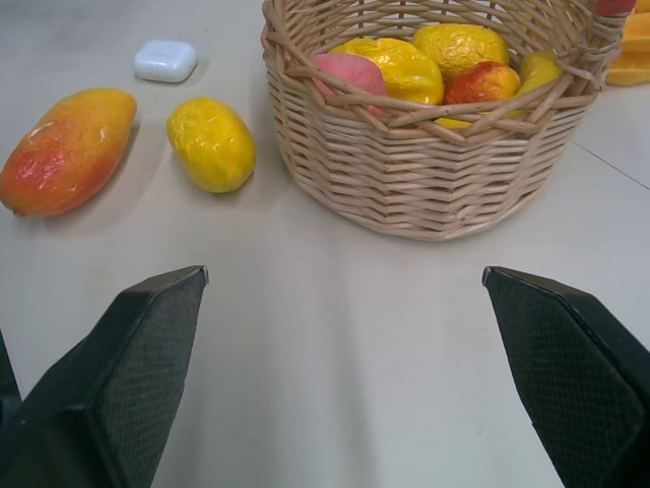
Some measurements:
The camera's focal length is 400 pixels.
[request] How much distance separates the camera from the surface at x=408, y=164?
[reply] The surface at x=408, y=164 sits about 7.5 in away.
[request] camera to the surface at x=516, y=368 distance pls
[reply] Somewhere near 3.4 in.
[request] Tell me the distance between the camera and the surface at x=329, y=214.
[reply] Roughly 10.4 in from the viewpoint.
